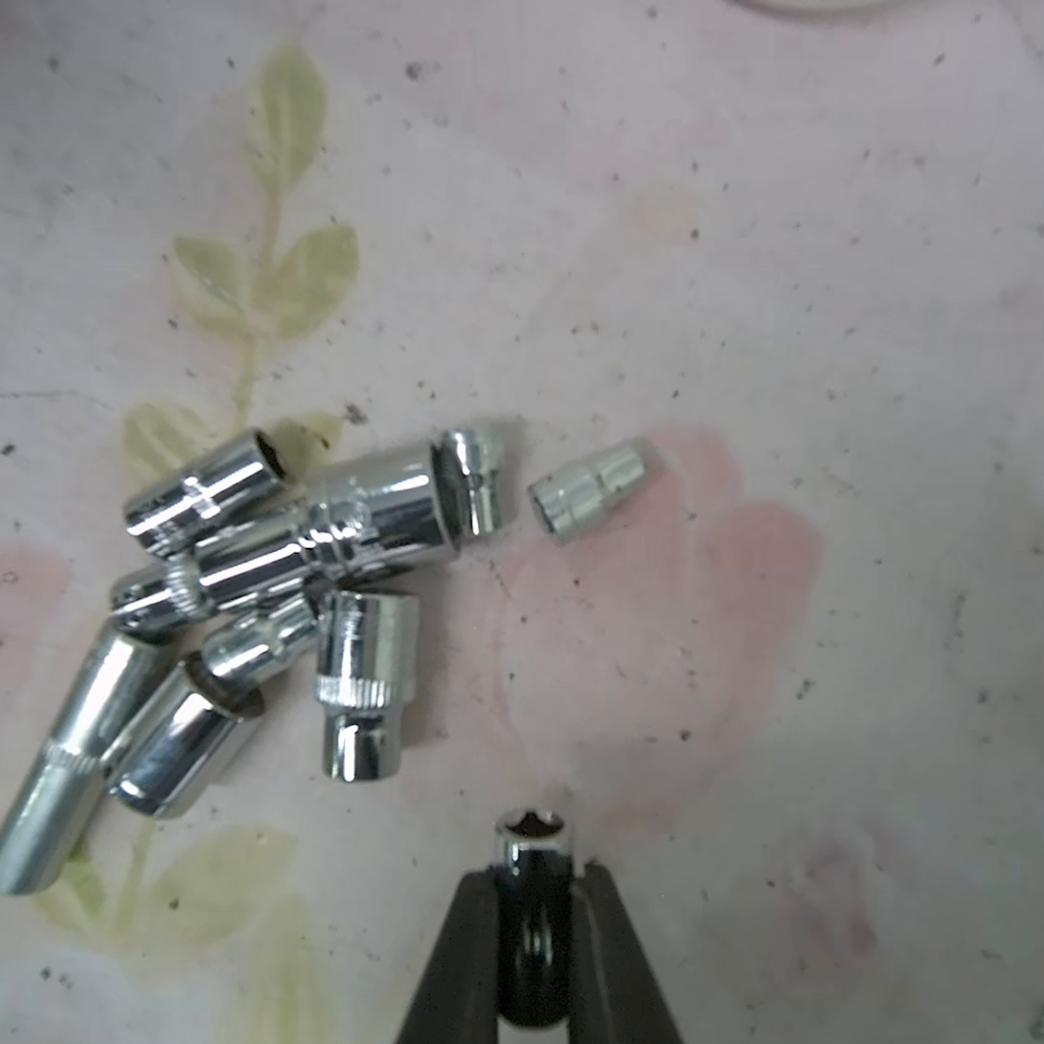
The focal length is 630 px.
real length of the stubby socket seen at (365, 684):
1.2 inches
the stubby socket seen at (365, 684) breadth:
0.6 inches
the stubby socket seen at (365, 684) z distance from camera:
4.0 inches
